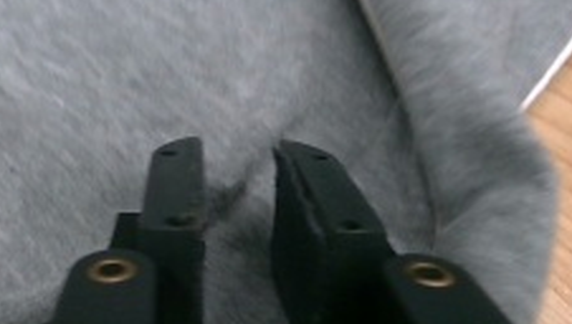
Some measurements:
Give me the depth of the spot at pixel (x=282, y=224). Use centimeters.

Somewhere near 9.2 cm.

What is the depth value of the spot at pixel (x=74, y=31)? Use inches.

Roughly 4.2 in.

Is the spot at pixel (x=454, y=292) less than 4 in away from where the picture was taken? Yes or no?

yes

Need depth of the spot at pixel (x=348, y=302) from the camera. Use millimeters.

Around 77 mm.

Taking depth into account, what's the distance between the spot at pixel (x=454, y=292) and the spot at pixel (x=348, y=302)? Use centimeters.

Approximately 1.4 cm.

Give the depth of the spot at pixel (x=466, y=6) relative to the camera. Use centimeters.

13.2 cm from the camera.

